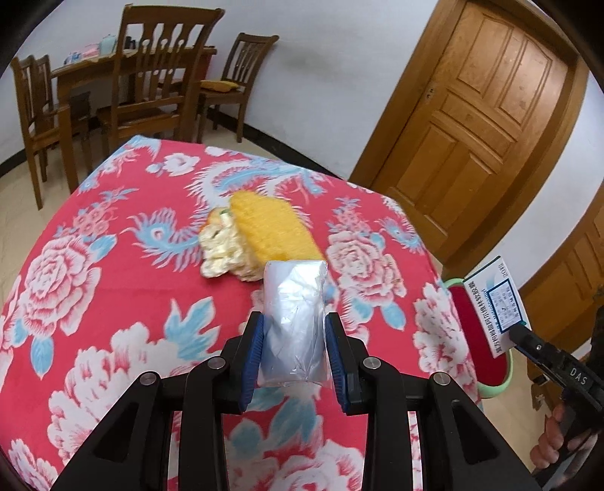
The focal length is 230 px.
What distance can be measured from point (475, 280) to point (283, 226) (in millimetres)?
189

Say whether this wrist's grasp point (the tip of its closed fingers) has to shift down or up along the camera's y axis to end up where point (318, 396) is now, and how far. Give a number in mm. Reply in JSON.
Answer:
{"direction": "down", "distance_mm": 75}

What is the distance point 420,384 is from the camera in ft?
0.22

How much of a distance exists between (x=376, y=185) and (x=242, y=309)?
1.62 metres

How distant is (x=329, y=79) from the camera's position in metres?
1.14

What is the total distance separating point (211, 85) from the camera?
118.6cm

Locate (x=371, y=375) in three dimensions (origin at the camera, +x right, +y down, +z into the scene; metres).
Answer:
(0.026, 0.040, 0.070)

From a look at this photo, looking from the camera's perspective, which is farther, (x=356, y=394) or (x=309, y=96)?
(x=309, y=96)

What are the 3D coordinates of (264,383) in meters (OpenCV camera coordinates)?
(-0.017, 0.063, 0.105)

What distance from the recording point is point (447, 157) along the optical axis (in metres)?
1.16

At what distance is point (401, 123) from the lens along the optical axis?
46.79 inches

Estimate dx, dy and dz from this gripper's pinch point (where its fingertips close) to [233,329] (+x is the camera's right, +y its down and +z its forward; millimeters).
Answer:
(-52, 23, 49)

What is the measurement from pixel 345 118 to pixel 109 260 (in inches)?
57.34

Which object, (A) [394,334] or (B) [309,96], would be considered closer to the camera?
(A) [394,334]

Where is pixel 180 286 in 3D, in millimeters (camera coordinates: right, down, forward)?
(-102, 25, 186)

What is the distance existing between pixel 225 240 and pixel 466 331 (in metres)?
0.55

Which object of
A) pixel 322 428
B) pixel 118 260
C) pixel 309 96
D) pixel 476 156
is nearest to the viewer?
pixel 322 428

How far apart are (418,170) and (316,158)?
2.317 ft

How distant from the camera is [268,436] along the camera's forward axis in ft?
0.43

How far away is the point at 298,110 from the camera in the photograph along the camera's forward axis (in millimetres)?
1382

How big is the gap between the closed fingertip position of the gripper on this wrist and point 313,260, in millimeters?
35

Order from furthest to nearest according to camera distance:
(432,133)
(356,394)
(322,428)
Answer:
(432,133) > (322,428) > (356,394)

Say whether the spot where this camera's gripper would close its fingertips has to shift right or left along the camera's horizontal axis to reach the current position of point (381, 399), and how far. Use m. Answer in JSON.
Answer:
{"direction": "right", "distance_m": 0.026}

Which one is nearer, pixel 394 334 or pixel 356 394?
pixel 356 394

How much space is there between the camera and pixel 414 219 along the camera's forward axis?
1.49m

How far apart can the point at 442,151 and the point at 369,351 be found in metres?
1.51

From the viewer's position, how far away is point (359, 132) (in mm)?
1239
